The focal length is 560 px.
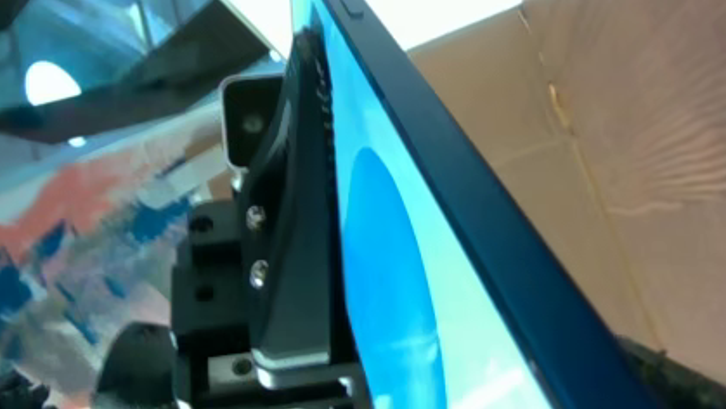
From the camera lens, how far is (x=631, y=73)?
57.3 cm

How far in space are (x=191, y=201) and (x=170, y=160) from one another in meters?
0.090

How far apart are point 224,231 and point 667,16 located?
1.389 ft

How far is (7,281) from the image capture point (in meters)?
1.035

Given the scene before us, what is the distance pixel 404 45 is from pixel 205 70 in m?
0.325

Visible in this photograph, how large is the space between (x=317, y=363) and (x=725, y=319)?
0.562 metres

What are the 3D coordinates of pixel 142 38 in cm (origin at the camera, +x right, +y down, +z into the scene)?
(-30.9, -23.2, 75.2)

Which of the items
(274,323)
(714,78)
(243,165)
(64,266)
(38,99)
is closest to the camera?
(274,323)

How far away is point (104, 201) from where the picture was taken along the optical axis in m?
1.014

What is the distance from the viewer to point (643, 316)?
83.6 centimetres

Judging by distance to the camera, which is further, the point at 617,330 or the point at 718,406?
the point at 617,330

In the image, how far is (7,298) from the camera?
103.3cm

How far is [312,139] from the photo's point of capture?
0.455 feet

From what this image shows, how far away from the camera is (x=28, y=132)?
88.0 cm

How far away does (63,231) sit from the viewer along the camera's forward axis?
1023 mm

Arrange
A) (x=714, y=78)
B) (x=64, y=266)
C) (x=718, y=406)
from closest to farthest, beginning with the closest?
(x=718, y=406) < (x=714, y=78) < (x=64, y=266)

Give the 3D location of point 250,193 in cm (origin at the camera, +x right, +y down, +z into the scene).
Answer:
(-3.1, -0.3, 15.3)

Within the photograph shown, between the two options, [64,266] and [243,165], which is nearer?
[243,165]

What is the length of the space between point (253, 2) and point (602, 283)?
61.6cm

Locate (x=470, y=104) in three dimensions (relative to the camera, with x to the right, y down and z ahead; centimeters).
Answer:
(16.3, -15.5, 89.6)

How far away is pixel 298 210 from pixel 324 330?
0.029 metres

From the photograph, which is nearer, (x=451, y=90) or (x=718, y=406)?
(x=718, y=406)

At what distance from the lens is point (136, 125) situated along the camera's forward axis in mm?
1012
